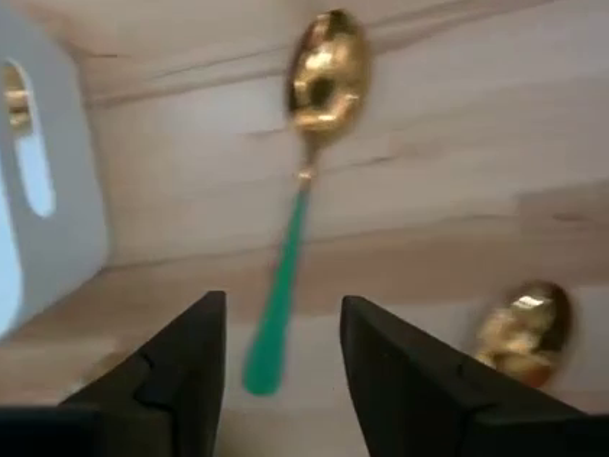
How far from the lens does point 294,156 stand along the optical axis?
0.22m

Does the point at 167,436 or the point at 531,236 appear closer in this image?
the point at 167,436

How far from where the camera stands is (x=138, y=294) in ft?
0.74

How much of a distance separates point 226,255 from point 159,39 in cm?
10.6

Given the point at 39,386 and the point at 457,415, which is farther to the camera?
the point at 39,386

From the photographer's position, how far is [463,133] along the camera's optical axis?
21.2 cm

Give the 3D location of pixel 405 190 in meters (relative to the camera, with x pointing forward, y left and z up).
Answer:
(0.215, -0.044, 0.017)

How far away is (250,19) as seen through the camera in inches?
8.35

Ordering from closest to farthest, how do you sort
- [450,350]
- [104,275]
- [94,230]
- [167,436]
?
[167,436], [450,350], [94,230], [104,275]

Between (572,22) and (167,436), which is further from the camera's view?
(572,22)

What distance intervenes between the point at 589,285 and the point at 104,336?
0.22 m

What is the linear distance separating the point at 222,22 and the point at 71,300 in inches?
6.10

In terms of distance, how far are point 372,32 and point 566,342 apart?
15.5cm

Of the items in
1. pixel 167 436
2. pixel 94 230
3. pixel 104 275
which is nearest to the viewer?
pixel 167 436

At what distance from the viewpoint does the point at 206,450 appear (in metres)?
0.08

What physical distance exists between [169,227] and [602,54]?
0.20 metres

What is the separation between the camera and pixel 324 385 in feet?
0.73

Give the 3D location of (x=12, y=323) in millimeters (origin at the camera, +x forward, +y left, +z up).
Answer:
(141, 95, -31)

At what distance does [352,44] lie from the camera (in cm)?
19.6

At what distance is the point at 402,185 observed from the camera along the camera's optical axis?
0.21 m

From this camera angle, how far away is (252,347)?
8.84 inches

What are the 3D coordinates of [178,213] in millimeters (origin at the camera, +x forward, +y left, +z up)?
(221, 61, 7)

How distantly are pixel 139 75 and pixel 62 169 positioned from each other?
0.06 metres
